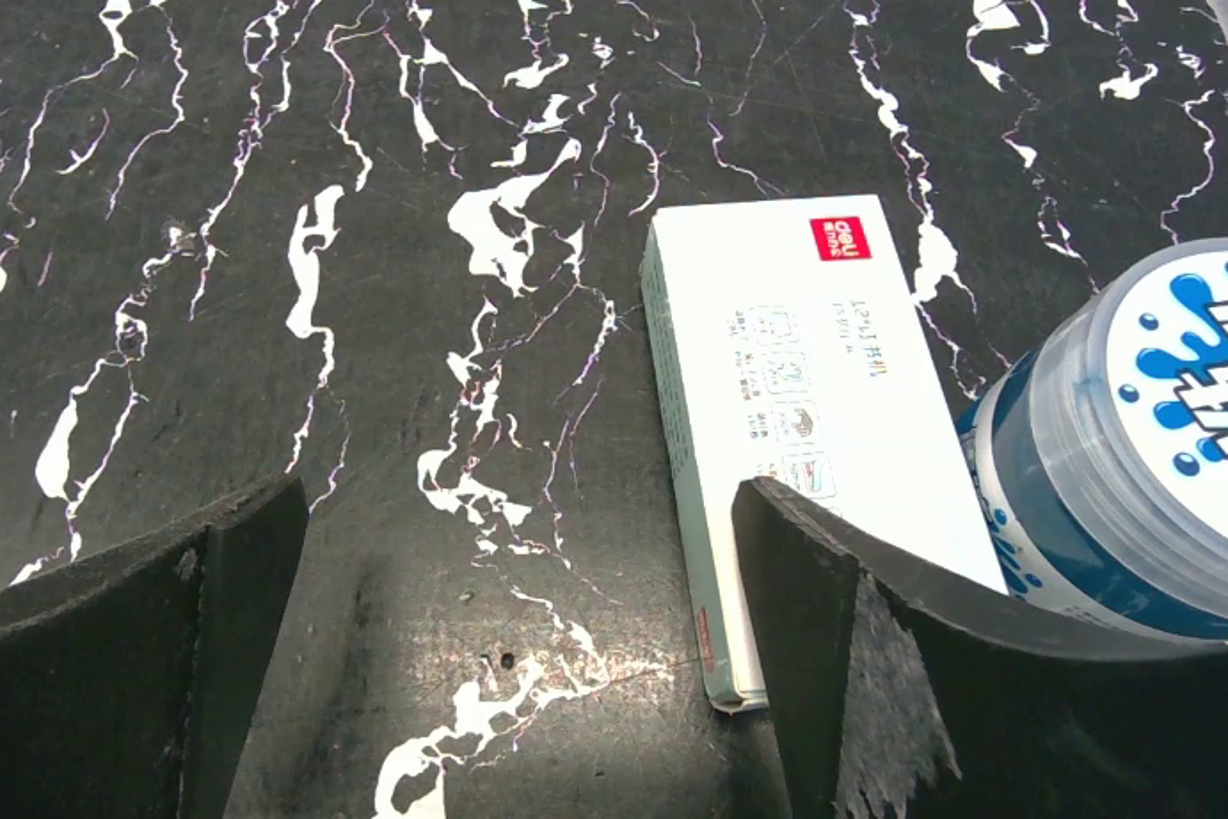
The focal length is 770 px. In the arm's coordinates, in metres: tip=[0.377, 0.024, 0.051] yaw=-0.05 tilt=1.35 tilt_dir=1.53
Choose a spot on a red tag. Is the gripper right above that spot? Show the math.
Red tag: pixel (839, 231)
Going straight down, the gripper lands at: (527, 550)
Error right in the image ≈ 0.075 m
Error up in the image ≈ 0.065 m
Image right, in the arm's axes = (cos(yaw), sin(yaw)) = (cos(-0.05), sin(-0.05)) = (0.999, -0.050)
Image up, in the arm's axes = (-sin(yaw), cos(yaw)) = (0.050, 0.999)
Move = error right × image right + error up × image up = 0.075 × (0.999, -0.050) + 0.065 × (0.050, 0.999) = (0.078, 0.061) m
Goal = tip + move = (0.377, 0.024) + (0.078, 0.061) = (0.455, 0.085) m
Distance to move = √(0.078² + 0.061²) = 0.099 m
Lined up (within 0.02 m)? 0.099 ≥ 0.02, so no
